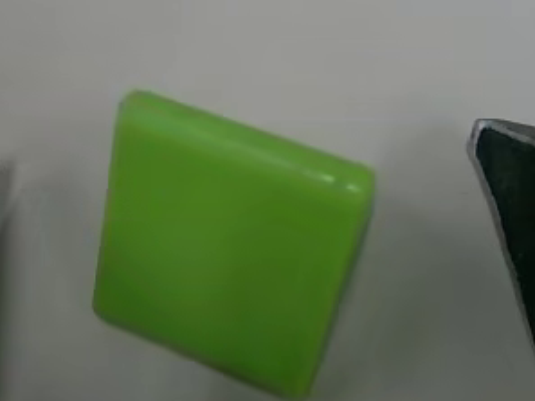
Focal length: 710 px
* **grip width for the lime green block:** 1 in.
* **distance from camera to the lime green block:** 3 in.
